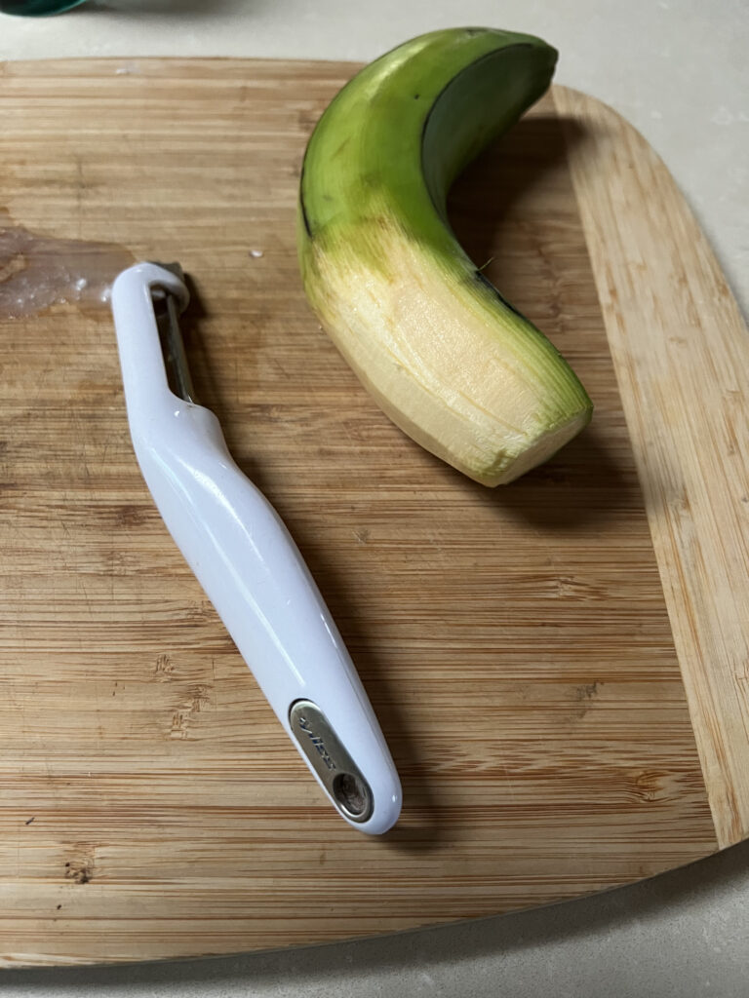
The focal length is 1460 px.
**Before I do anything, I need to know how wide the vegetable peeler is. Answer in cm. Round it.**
3

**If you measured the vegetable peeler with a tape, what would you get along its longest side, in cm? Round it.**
17

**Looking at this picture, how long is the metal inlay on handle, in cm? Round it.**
4

